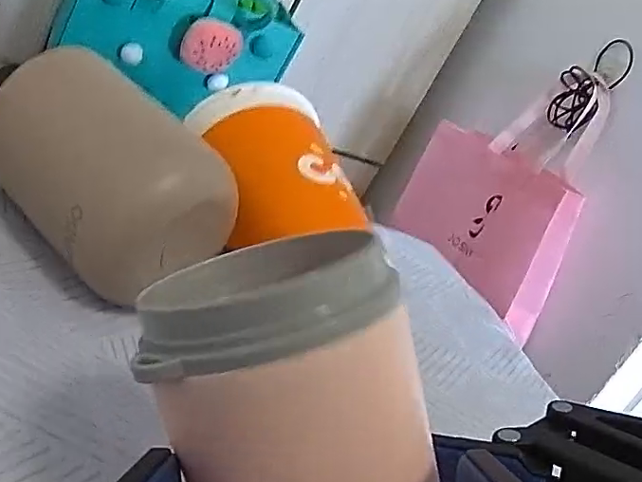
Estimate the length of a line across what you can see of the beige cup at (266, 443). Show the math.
Actual size: about 5.2 cm
Endpoints: (180, 461), (424, 411)
Size in pixels = sqrt((424 - 180)^2 + (461 - 411)^2) = 249 px
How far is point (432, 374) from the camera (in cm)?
38.0
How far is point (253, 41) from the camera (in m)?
0.83
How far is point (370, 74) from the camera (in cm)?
120.6
